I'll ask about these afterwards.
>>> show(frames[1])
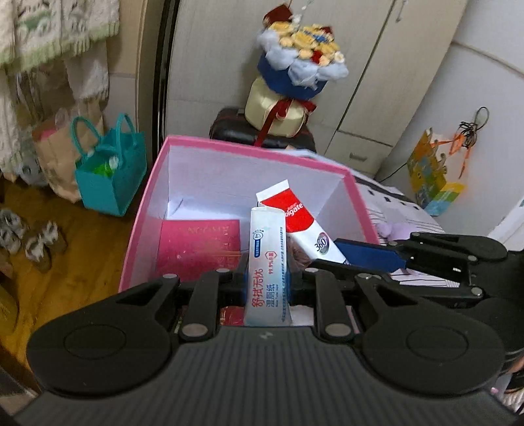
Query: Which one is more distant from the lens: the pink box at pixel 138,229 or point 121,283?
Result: The pink box at pixel 138,229
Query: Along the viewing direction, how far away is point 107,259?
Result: 32.6 inches
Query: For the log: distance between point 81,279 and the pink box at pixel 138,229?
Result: 35.7 inches
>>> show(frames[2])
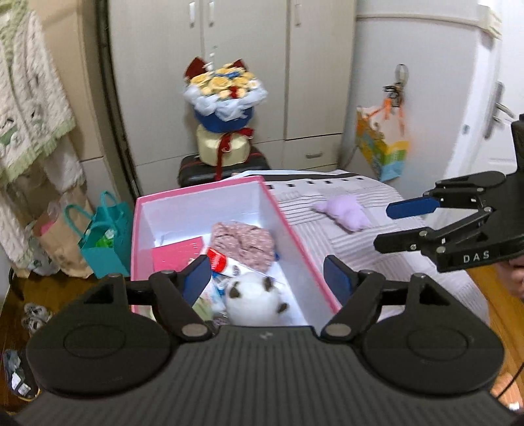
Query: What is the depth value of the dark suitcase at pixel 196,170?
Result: 34.7 inches
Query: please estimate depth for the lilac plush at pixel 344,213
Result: 17.9 inches
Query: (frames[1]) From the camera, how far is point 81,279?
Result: 28.8 inches
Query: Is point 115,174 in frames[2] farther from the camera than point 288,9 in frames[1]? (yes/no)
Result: Yes
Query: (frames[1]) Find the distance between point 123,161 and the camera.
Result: 29.1 inches
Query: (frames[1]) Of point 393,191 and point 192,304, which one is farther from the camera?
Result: Point 393,191
